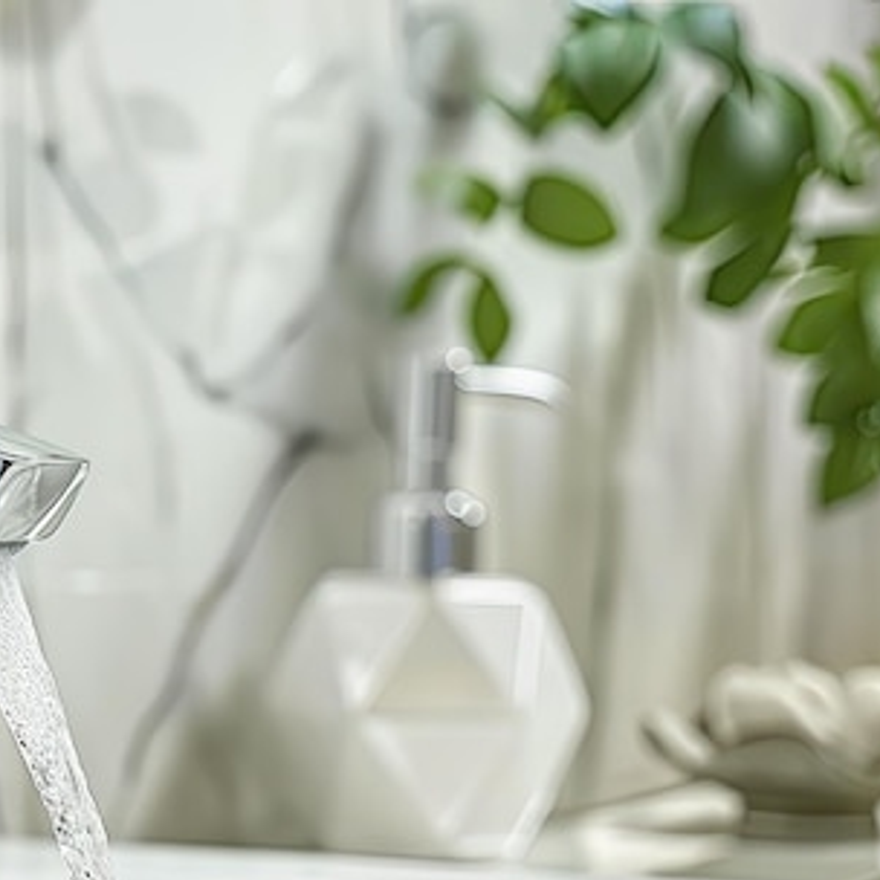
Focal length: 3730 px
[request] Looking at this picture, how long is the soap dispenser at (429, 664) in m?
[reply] 0.144 m
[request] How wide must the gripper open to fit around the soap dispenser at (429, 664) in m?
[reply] 0.086 m
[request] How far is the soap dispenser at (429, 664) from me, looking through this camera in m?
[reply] 1.061 m
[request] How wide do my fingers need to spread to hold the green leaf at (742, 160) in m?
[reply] 0.038 m
